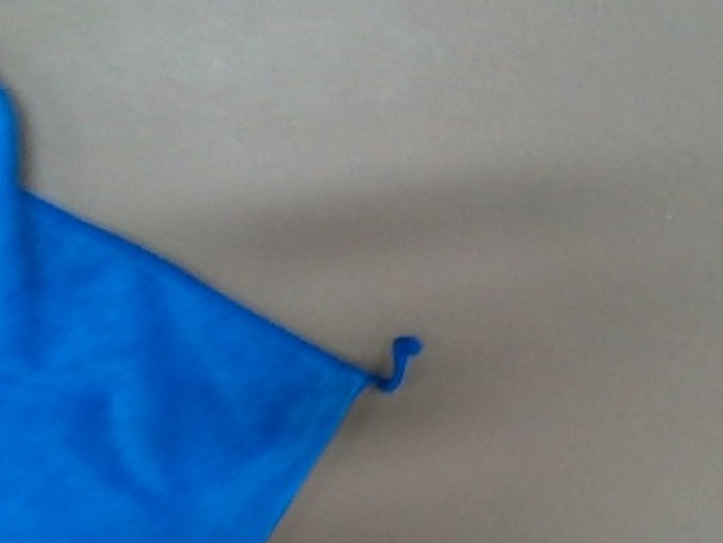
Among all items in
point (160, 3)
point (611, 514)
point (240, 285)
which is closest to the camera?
point (160, 3)

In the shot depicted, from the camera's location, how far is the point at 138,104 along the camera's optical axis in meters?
0.370

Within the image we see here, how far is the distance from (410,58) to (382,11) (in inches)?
0.92

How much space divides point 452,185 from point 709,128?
0.122m

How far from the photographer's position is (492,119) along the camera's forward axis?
0.383m

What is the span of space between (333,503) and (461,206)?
16.1 centimetres

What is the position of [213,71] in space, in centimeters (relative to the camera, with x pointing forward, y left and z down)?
(37.0, 6.6, -8.8)

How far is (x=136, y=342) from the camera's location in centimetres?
38.6

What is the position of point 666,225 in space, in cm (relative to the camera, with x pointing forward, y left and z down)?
(39.7, -14.5, -2.1)

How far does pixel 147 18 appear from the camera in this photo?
36.5cm

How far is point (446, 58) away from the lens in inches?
14.82

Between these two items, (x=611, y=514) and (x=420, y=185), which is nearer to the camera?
(x=420, y=185)

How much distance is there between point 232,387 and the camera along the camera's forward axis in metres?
0.393

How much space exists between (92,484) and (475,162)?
0.799 feet

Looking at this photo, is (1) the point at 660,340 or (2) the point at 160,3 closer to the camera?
(2) the point at 160,3

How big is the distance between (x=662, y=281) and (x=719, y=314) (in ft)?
0.115

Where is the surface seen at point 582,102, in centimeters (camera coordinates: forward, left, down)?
(38.4, -10.0, -7.6)

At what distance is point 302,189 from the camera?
1.253 feet

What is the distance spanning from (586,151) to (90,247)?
234 mm

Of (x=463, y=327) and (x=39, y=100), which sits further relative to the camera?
(x=463, y=327)

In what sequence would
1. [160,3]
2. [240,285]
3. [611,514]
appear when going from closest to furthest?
1. [160,3]
2. [240,285]
3. [611,514]

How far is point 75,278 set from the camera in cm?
38.0

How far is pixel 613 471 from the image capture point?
41.7 centimetres
